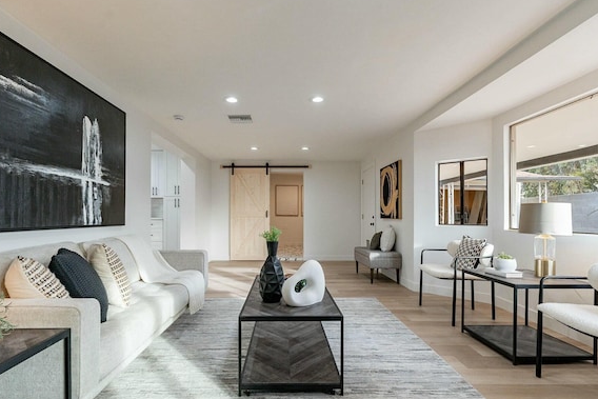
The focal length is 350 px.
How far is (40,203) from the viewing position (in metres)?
2.44

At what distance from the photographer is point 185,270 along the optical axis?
4095mm

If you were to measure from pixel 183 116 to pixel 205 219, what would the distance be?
3657mm

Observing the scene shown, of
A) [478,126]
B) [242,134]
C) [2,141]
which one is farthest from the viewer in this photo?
[242,134]

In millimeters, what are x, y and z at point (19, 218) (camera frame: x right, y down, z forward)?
(-1849, 126, 2246)

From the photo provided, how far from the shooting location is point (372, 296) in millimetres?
4771

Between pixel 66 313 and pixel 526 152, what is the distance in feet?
14.7

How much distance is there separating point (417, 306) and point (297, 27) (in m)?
3.38

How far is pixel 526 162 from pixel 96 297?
14.4 ft

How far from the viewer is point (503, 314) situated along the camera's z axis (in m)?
3.93

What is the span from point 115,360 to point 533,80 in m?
3.87

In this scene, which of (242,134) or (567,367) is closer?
(567,367)

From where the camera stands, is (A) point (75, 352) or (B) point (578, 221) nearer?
(A) point (75, 352)

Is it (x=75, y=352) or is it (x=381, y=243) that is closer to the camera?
(x=75, y=352)

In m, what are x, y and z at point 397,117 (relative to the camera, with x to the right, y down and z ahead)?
(1.32, -1.10, 4.80)

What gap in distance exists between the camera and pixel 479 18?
2.37 meters

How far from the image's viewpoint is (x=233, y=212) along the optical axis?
8359mm

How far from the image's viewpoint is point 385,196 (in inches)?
253

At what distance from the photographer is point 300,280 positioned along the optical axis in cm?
234

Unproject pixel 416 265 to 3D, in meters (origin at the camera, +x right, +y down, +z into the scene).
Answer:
(1.68, 0.95, 5.04)

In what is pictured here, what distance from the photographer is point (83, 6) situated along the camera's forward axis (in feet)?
7.14

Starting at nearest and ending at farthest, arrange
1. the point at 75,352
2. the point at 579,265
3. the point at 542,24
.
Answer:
the point at 75,352
the point at 542,24
the point at 579,265

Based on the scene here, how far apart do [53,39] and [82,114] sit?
611 mm
